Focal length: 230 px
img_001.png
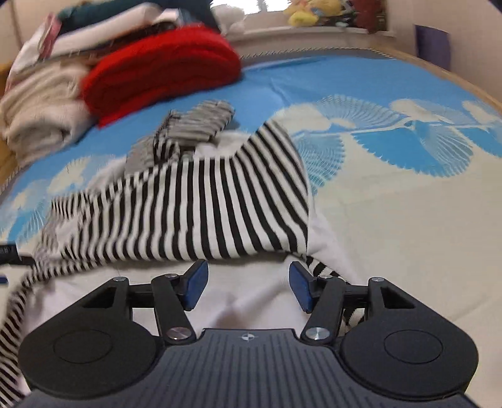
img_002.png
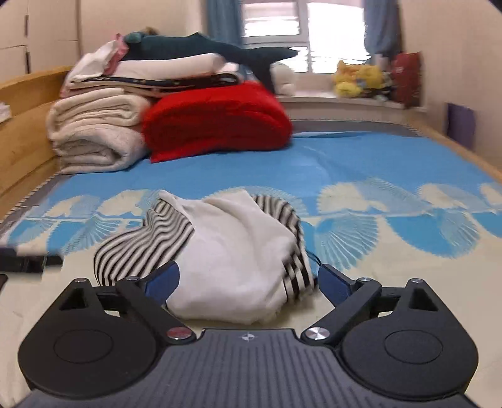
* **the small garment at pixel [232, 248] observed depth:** 32.6 centimetres
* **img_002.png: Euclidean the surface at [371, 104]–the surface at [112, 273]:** 150.5 centimetres
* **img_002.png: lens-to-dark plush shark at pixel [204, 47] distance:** 85.8 centimetres
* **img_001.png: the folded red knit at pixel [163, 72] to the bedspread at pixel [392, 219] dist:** 77.8 centimetres
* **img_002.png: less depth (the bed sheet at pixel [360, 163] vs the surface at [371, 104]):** the bed sheet at pixel [360, 163]
